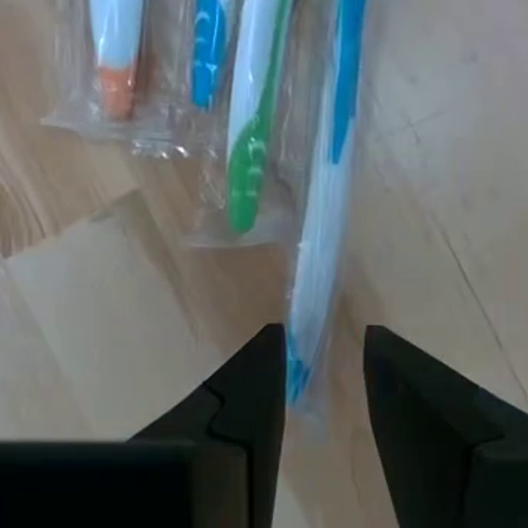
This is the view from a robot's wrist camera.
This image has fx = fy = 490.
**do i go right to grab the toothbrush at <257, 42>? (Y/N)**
N

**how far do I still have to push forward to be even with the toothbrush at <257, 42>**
2.7 cm

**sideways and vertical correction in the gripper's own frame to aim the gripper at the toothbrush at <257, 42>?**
1.6 cm left, 6.4 cm up

